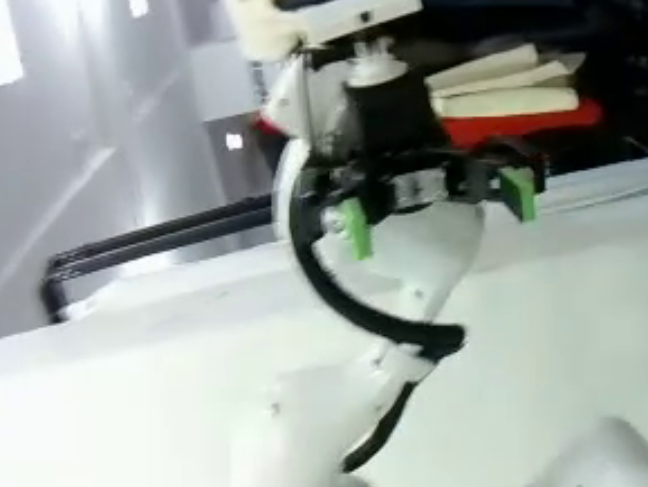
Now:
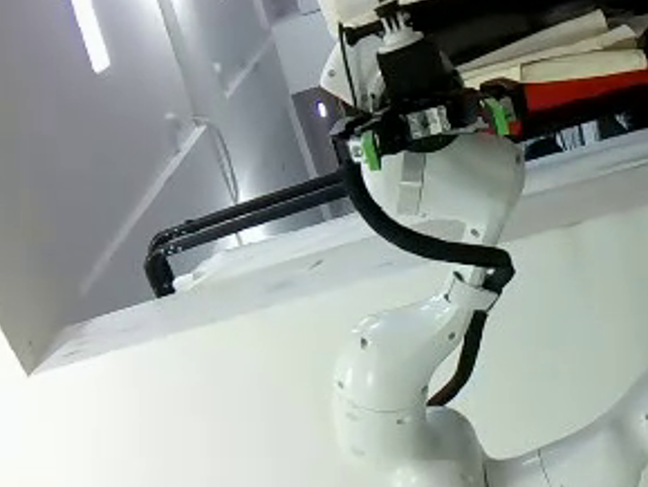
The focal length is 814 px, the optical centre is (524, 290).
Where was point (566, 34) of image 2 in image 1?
[494, 67]
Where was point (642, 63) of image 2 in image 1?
[572, 103]
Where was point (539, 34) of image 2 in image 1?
[466, 66]
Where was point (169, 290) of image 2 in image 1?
[62, 317]
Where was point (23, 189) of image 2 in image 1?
out of view
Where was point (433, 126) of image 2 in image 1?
moved
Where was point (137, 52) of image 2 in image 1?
[49, 68]
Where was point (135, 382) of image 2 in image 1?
[23, 416]
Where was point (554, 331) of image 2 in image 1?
[466, 381]
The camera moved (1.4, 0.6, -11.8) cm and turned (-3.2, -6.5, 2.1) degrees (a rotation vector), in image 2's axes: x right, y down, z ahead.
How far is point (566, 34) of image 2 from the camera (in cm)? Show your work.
Same point in image 1: (494, 67)
Lens distortion: too large to triangulate
Depth ≈ 189.6 cm
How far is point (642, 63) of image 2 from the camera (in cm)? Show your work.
Same point in image 1: (572, 103)
Lens distortion: too large to triangulate
Depth ≈ 200.2 cm
